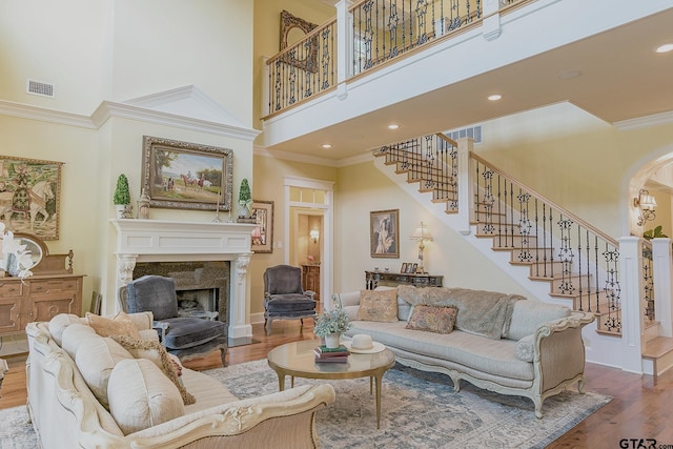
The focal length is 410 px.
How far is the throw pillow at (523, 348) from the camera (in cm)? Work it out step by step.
Edges: (529, 335), (529, 362)
True size ≈ 23.0 cm
Apparent size = 362 - 335 = 27 px
Depth = focal length * true size / apparent size = 410 * 23.0 / 27 = 349.3 cm
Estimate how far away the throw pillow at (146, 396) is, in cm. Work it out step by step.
Edges: (109, 411), (177, 387)
True size ≈ 26.7 cm
Apparent size = sqrt((177 - 109)^2 + (411 - 387)^2) = 72 px
Depth = focal length * true size / apparent size = 410 * 26.7 / 72 = 152.0 cm
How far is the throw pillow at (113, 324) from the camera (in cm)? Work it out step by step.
Edges: (87, 323), (136, 326)
True size ≈ 36.2 cm
Apparent size = sqrt((136 - 87)^2 + (326 - 323)^2) = 49 px
Depth = focal length * true size / apparent size = 410 * 36.2 / 49 = 302.9 cm
